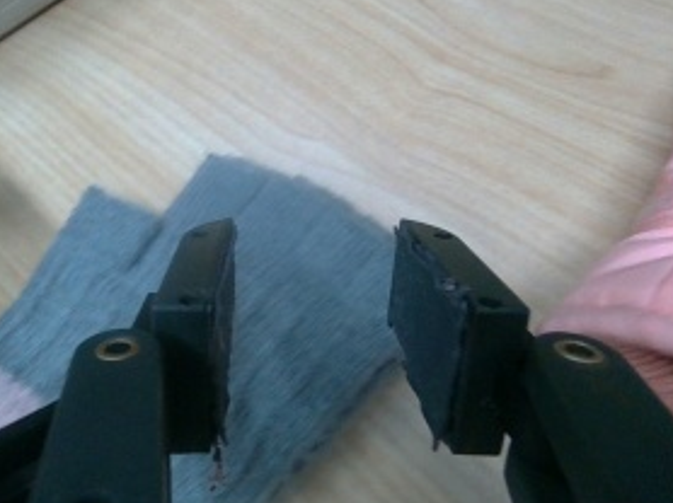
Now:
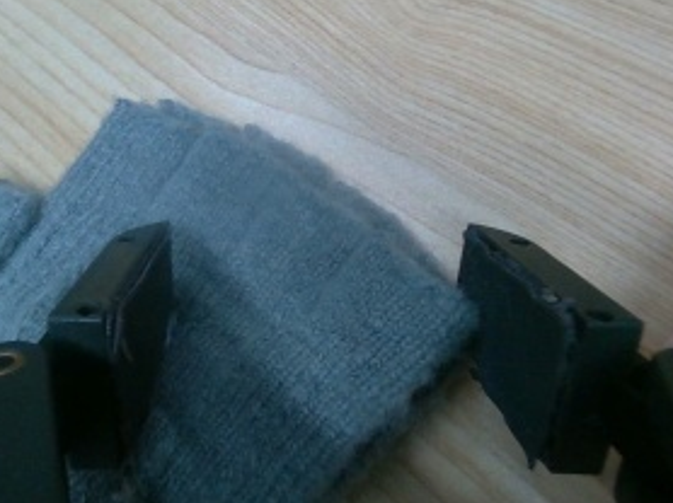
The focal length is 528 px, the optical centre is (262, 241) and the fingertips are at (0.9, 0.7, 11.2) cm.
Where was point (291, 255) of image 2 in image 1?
[336, 252]
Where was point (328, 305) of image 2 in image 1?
[354, 287]
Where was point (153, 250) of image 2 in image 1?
[227, 244]
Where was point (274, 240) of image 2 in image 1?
[324, 244]
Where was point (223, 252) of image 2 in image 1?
[289, 250]
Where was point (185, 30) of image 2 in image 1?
[247, 109]
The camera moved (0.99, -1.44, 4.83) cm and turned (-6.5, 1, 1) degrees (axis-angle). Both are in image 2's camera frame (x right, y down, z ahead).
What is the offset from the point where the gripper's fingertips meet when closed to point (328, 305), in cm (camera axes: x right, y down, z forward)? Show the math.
Same point in image 1: (354, 287)
Lens distortion: small
With the camera's turn undone = (354, 287) rotated by (6.5, -1, -1) degrees = (345, 225)
Parallax in y = 225 - 305 = -80 px
Pixels from centre = 225 - 241 = -16 px
Depth = (focal length × move down - pixels from centre × move ahead) / parallax = (528 × (-1.44) - (-16) × 4.83) / (-80) = (-760.32 - (-77.28)) / (-80) = -683.04 / (-80) = 8.5 cm
Right of the camera = (x - centre x) × depth / focal length = (328 - 262) × 8.5 / 528 = 1.1 cm
Down from the camera = (y - centre y) × depth / focal length = (305 - 241) × 8.5 / 528 = 1.0 cm
Offset = (right, down, depth) - fingertips = (1.1, 1.0, 8.5) - (0.9, 0.7, 11.2) = (0.2, 0.3, -2.7) cm
Would closing now pinch that exact spot? maybe
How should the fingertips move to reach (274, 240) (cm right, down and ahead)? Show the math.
Same point in image 1: (324, 244)
Lens distortion: small
With the camera's turn undone = (324, 244) rotated by (6.5, -1, -1) degrees = (315, 183)
Parallax in y = 183 - 240 = -57 px
Pixels from centre = 183 - 241 = -58 px
Depth = (focal length × move down - pixels from centre × move ahead) / parallax = (528 × (-1.44) - (-58) × 4.83) / (-57) = (-760.32 - (-280.14)) / (-57) = -480.18 / (-57) = 8.4 cm
Right of the camera = (x - centre x) × depth / focal length = (274 - 262) × 8.4 / 528 = 0.2 cm
Down from the camera = (y - centre y) × depth / focal length = (240 - 241) × 8.4 / 528 = 0.0 cm
Offset = (right, down, depth) - fingertips = (0.2, 0.0, 8.4) - (0.9, 0.7, 11.2) = (-0.7, -0.7, -2.8) cm
Would closing now pinch that exact spot? maybe
